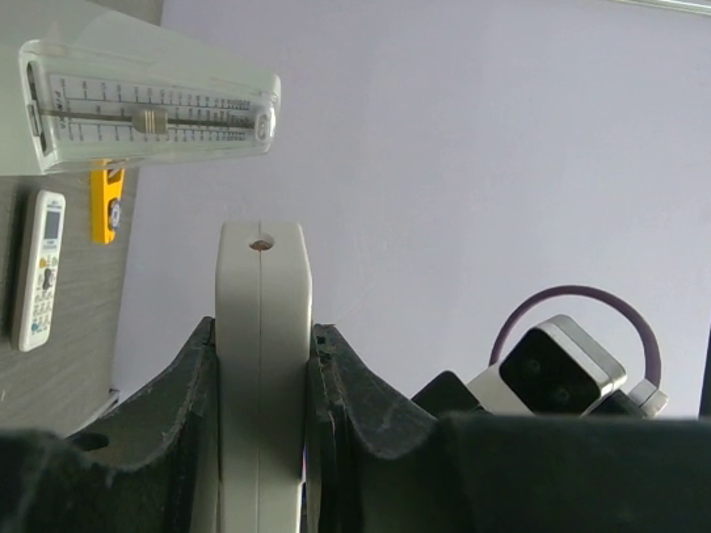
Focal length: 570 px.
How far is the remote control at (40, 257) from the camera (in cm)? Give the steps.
Physical size ≈ 13.0 cm
Edges: (27, 350), (50, 192)
Size in pixels = sqrt((50 - 27)^2 + (350 - 192)^2) = 160 px
Distance = focal length * physical size / size in pixels = 570 * 13.0 / 160 = 46.3 cm
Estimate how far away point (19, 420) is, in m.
0.509
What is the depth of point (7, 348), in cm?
46.9
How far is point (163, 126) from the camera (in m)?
0.327
